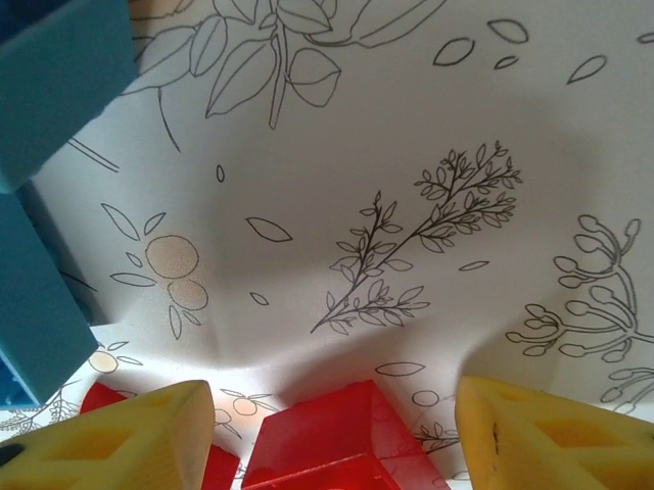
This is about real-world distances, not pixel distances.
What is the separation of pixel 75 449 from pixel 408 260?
0.07 m

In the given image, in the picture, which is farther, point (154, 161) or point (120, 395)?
point (120, 395)

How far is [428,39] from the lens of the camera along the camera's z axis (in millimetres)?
65

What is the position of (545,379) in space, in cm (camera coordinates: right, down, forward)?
(4.9, 3.1, 9.1)

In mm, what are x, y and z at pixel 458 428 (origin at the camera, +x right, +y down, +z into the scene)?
(30, 43, 93)

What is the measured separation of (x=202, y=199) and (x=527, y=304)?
0.233 ft

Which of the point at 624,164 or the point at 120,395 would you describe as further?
the point at 120,395

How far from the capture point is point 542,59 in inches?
2.51

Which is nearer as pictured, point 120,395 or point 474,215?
point 474,215

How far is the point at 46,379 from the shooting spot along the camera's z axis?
0.08m

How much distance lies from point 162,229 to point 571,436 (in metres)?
0.09

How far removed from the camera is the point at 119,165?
3.21 inches

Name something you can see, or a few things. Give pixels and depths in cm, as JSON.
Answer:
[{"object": "red brick", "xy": [327, 447], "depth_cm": 8.2}]

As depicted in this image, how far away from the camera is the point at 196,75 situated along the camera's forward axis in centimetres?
7.2

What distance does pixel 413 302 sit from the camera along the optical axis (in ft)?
0.28

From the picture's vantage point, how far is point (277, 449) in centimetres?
8.9

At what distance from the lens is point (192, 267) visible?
0.09 m

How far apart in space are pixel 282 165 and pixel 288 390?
5.8cm
